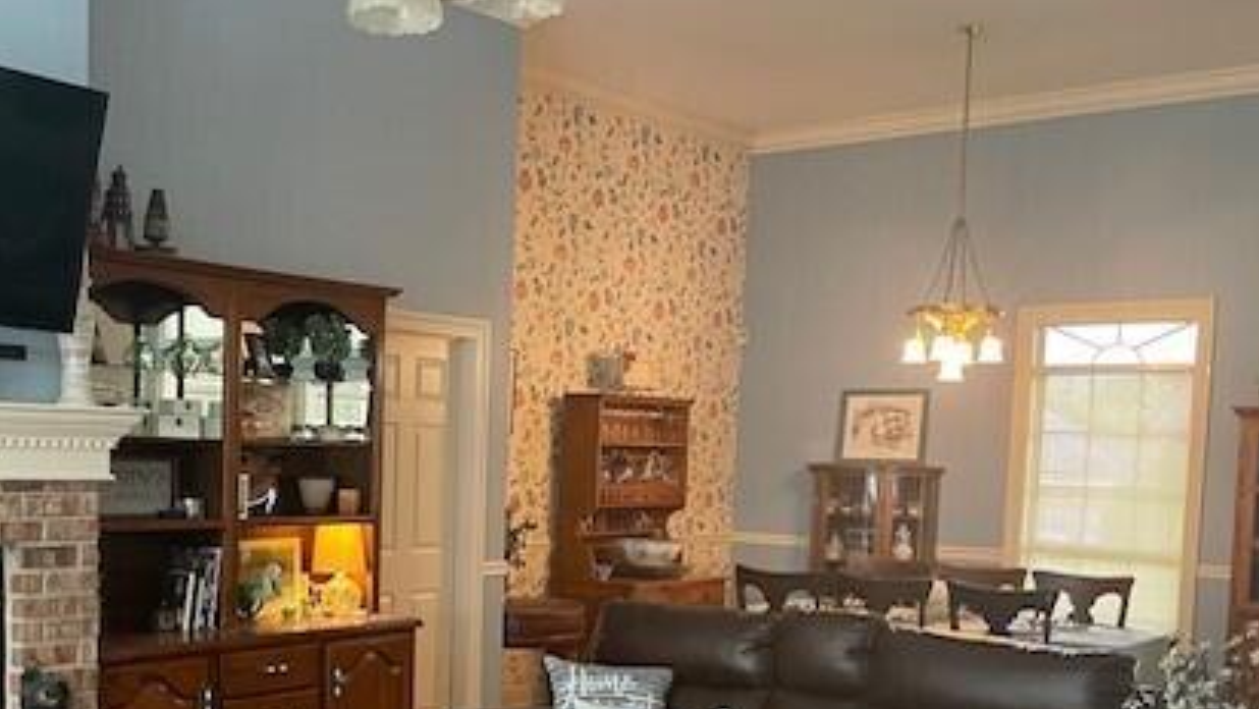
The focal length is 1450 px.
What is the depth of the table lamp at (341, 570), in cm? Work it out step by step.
Edge pixels: (341, 522), (341, 617)
Real span: about 40.0 cm
Span in the image = 617 - 522 = 95 px
Distance = focal length * real span / span in the image = 1450 * 40.0 / 95 = 610.5 cm
